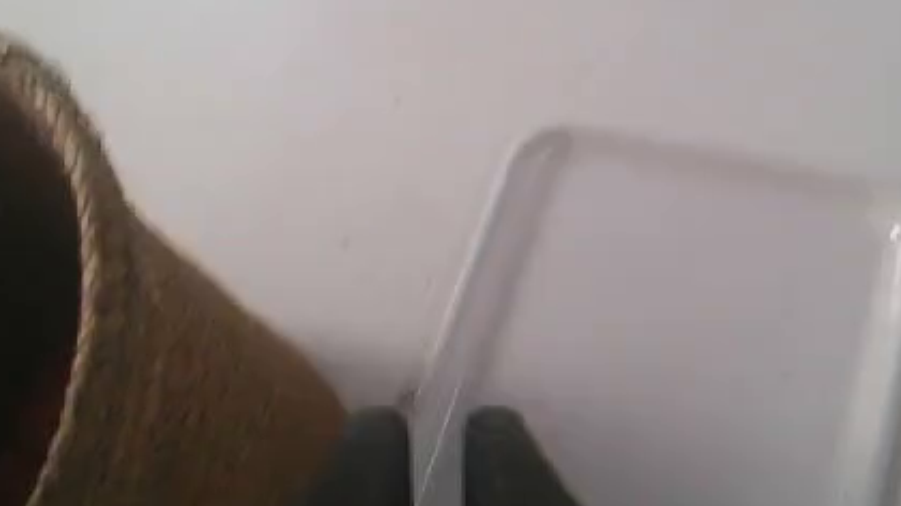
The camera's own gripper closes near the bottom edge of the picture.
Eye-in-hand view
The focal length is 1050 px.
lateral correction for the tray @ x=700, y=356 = Right.
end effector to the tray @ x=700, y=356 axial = 12.5 in.
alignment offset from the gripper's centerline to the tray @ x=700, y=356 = Right by 5.1 in / down by 5.9 in.
